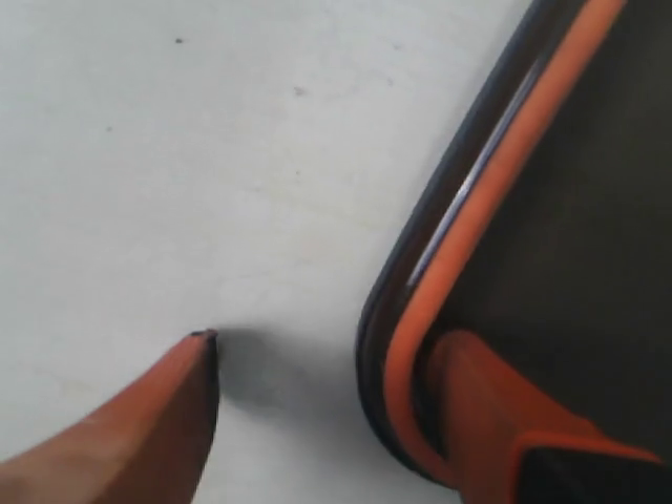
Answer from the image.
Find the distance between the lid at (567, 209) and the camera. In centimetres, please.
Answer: 12.1 centimetres
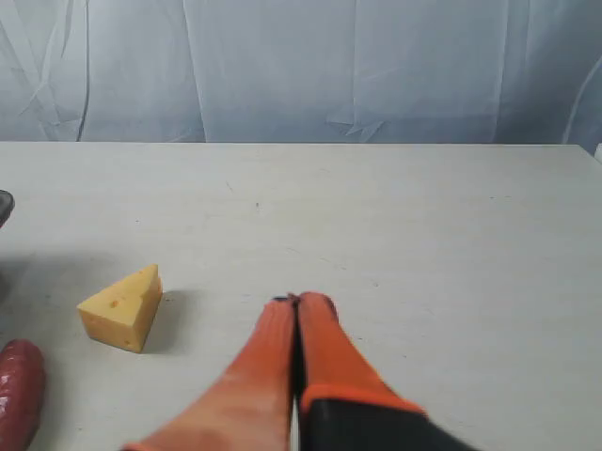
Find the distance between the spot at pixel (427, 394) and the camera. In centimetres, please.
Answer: 32.2 centimetres
